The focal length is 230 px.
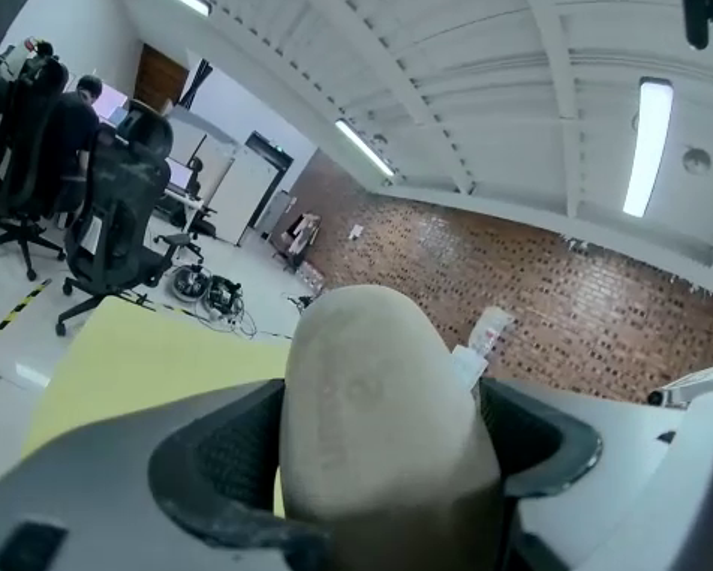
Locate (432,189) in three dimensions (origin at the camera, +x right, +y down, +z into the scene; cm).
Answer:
(120.8, -156.4, 334.6)

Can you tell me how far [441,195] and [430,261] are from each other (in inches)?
44.00

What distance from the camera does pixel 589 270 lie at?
5.097 feet

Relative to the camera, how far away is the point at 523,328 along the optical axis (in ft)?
6.240

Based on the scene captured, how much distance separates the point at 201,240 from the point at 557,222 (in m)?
5.005

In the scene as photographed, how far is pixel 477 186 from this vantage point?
9.378 ft

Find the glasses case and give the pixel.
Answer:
[378,453]

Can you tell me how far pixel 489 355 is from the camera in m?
2.069

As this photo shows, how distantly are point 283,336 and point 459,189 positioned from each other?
3.065 meters

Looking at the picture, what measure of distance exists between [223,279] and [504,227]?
3.244 metres

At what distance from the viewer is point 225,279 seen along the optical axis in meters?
2.217

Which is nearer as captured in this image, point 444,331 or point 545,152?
point 545,152

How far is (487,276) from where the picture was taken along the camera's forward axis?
235.0 centimetres

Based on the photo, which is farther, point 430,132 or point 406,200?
point 406,200

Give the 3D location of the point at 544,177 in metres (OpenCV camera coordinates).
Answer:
(2.037, -1.184, 1.827)

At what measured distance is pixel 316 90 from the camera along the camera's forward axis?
2.675 m

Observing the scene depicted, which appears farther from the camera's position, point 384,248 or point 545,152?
point 384,248

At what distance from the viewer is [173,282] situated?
174.1cm
